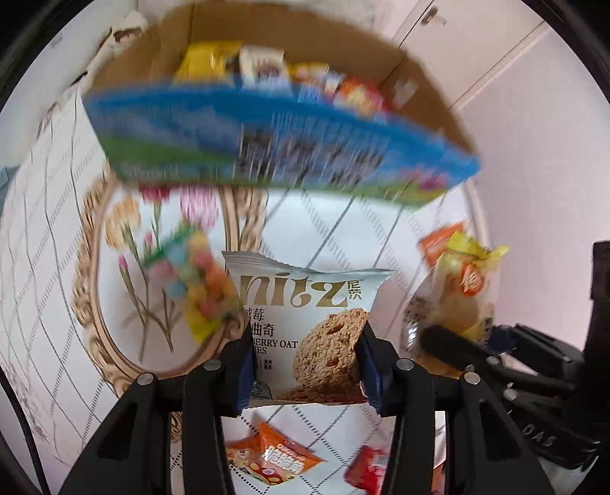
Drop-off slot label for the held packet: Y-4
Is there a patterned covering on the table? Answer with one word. Yes
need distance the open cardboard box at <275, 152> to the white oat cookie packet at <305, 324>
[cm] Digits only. 12.9
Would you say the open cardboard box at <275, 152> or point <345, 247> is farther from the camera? point <345, 247>
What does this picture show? A black gripper holds a packaged oat snack above a table with a floral-patterned cover, with other wrapped snacks and an open cardboard box nearby.
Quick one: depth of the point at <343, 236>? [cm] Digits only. 25.0
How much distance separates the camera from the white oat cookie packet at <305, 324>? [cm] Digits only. 9.2
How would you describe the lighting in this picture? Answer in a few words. Bright, with darkened corners
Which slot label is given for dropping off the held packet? The held packet should go to slot Y-4.
